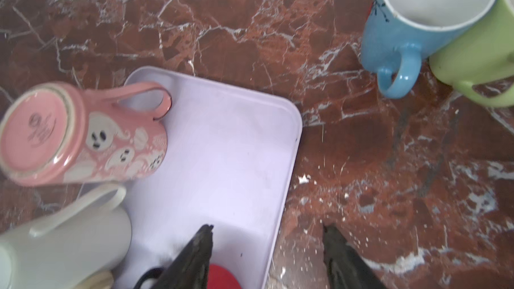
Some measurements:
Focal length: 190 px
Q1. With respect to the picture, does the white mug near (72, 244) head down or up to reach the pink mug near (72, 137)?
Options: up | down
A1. up

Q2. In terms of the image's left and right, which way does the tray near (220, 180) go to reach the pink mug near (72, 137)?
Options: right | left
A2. left

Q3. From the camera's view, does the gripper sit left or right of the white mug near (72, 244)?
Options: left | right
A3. right

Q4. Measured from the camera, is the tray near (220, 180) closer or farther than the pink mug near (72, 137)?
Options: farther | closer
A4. farther

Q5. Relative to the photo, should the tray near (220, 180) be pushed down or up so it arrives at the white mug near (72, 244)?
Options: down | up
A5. down

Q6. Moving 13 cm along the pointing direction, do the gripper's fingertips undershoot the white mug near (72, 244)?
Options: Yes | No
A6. No

